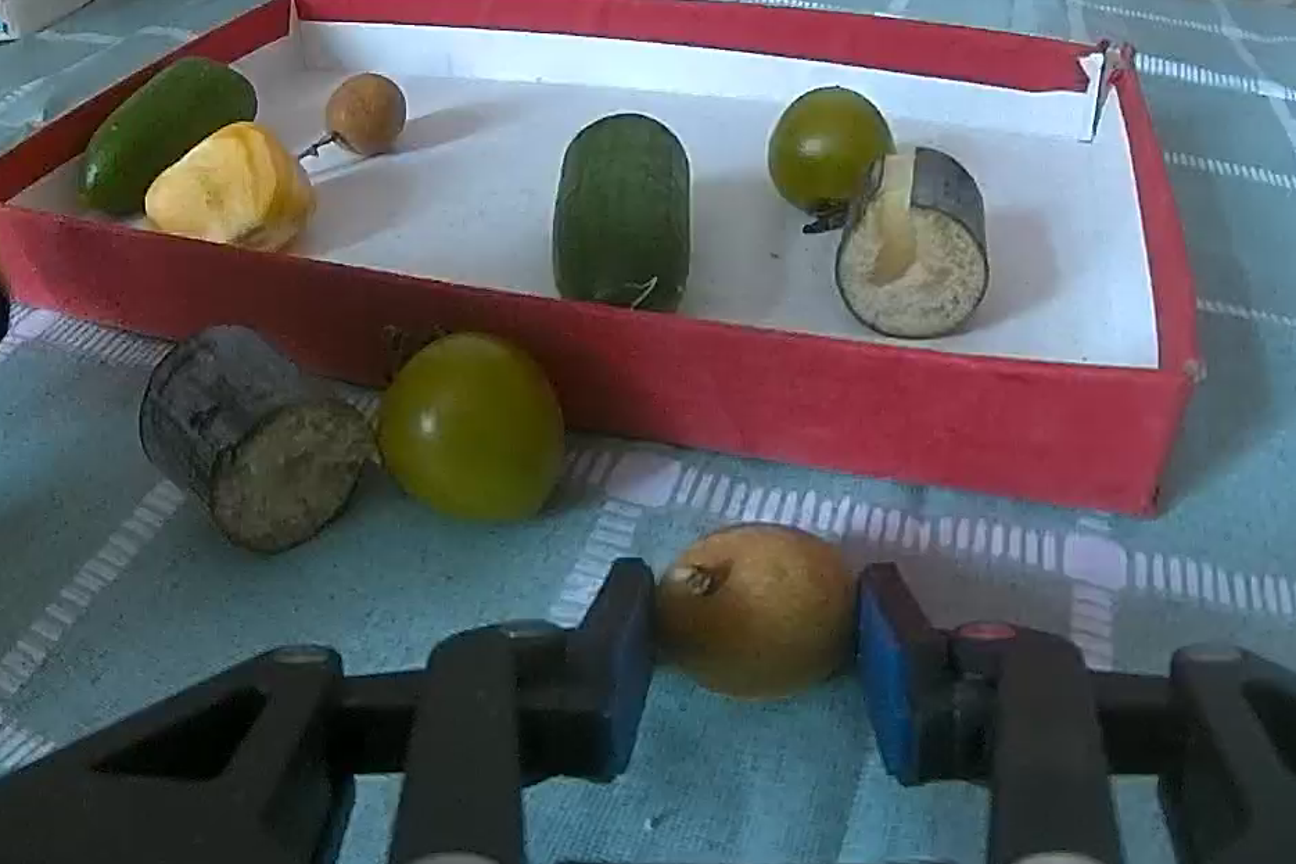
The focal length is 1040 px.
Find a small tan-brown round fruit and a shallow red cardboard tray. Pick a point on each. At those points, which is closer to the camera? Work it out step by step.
Small tan-brown round fruit: pixel (756, 609), depth: about 13.3 cm
Shallow red cardboard tray: pixel (871, 412), depth: about 19.0 cm
Comparison: 13.3 < 19.0
Closer: small tan-brown round fruit
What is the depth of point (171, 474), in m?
0.170
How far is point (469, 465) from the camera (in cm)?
17.4
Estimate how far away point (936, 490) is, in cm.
20.1
